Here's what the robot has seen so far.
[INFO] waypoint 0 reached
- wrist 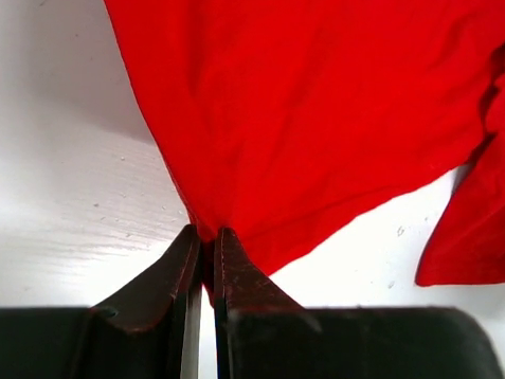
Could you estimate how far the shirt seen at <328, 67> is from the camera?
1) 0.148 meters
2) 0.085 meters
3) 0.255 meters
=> 3
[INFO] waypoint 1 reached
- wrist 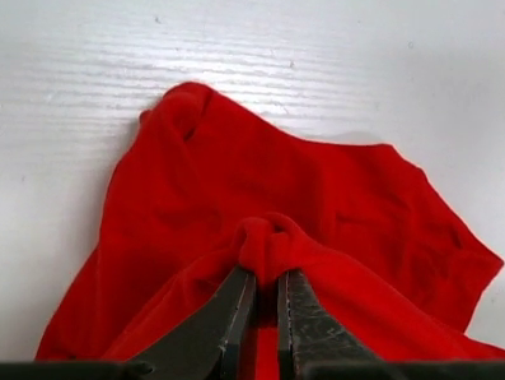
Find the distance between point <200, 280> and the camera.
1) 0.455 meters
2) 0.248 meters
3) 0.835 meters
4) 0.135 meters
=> 4
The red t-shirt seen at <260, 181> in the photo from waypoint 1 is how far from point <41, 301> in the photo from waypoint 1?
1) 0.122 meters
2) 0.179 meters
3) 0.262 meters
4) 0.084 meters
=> 1
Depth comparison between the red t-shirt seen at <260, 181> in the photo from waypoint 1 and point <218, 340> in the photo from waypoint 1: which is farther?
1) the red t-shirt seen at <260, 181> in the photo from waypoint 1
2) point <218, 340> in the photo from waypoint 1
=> 1
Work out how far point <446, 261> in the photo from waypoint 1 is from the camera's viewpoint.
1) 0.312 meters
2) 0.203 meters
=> 1
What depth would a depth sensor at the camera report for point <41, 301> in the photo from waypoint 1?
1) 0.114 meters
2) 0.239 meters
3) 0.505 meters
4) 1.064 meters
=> 2
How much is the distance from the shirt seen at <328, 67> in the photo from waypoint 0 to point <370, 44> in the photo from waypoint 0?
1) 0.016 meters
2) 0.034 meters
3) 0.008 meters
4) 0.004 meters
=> 2
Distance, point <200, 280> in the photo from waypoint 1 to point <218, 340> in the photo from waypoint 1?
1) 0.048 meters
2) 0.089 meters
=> 1
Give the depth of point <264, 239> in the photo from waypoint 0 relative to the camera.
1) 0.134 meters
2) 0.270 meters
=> 2
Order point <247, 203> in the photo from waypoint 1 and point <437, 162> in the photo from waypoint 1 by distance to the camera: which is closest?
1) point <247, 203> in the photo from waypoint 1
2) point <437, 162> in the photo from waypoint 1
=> 1
